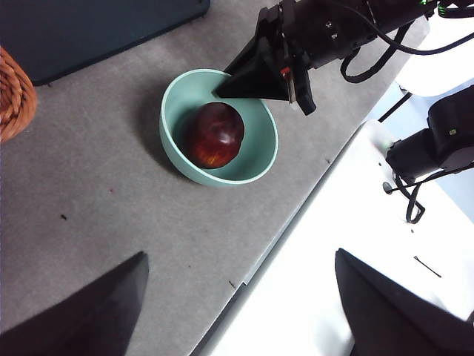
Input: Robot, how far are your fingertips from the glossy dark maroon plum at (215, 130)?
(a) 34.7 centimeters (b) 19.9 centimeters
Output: b
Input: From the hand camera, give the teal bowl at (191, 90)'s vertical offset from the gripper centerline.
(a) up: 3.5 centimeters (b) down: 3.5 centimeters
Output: a
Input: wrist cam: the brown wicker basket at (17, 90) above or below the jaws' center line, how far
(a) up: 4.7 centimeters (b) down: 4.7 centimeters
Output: a
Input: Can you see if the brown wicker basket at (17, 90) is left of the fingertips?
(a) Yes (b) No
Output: a
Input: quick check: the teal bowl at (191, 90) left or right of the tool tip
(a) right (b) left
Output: b
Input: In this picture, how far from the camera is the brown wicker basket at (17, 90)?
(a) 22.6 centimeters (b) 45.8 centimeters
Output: a
